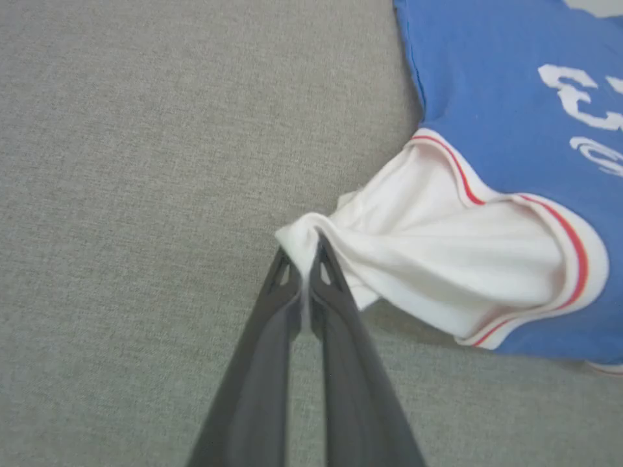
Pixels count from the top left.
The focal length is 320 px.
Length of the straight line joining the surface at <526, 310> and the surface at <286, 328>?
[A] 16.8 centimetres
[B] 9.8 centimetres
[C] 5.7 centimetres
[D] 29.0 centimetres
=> [B]
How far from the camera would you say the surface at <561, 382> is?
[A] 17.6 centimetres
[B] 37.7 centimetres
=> [A]
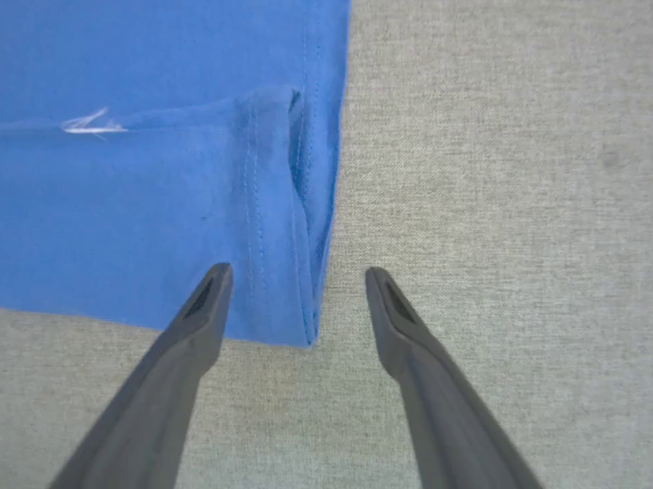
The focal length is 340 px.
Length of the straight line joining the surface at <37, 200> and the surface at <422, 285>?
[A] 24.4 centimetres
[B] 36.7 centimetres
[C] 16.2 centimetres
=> [C]
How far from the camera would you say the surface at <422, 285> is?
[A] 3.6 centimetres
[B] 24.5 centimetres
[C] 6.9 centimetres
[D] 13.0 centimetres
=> [D]
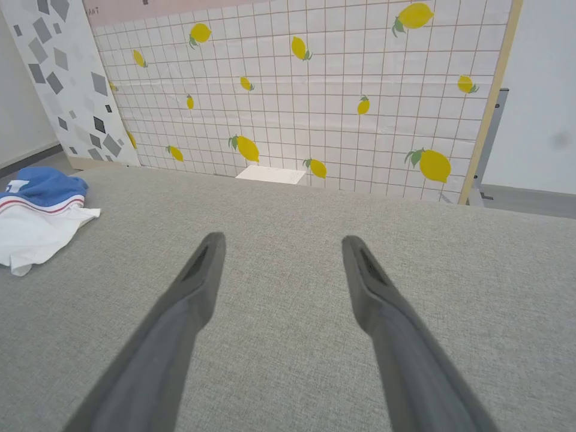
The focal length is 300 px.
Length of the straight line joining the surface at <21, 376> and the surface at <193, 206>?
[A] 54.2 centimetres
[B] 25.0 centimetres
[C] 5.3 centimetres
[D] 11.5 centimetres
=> [B]
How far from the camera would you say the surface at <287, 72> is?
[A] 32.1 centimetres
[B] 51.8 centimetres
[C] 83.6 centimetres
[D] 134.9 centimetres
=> [C]
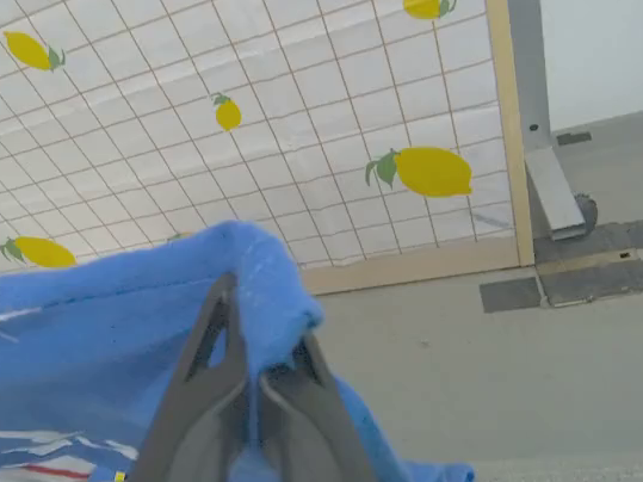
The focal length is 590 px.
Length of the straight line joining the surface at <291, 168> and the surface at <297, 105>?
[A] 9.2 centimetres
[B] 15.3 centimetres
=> [A]
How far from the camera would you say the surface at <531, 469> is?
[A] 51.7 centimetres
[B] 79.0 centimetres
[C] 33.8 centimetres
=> [C]
